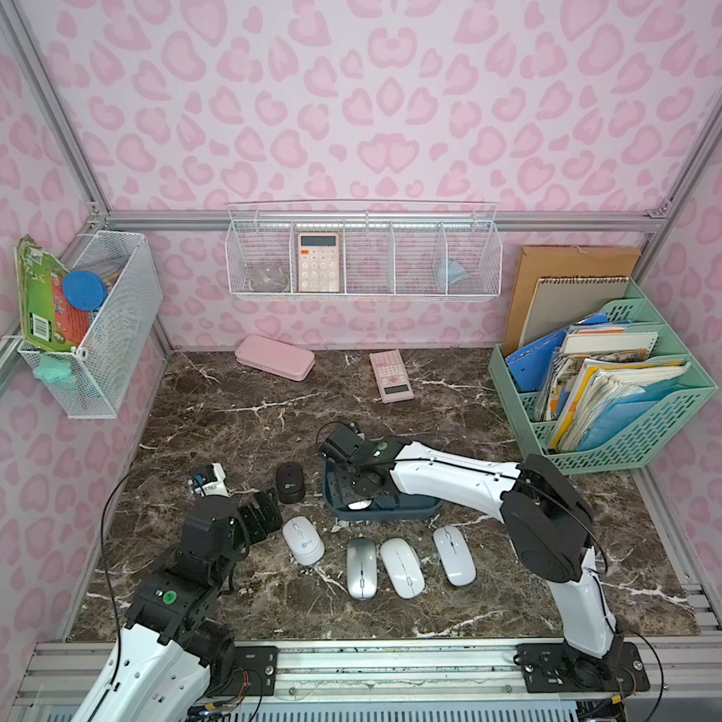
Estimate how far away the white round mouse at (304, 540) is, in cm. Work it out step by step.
Edge pixels: (290, 518), (317, 563)
Physical span ≈ 10.2 cm
Span in the image = √((317 - 290)² + (563 - 518)²) = 52 px
Focal length ≈ 450 px
Depth = focal length · physical span / span in the image = 450 · 10.2 / 52 = 88.3 cm
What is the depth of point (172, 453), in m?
1.027
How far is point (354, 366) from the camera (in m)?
1.195
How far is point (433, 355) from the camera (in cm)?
121.8
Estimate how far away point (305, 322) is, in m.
1.211
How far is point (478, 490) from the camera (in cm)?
55.2
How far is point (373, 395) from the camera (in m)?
1.126
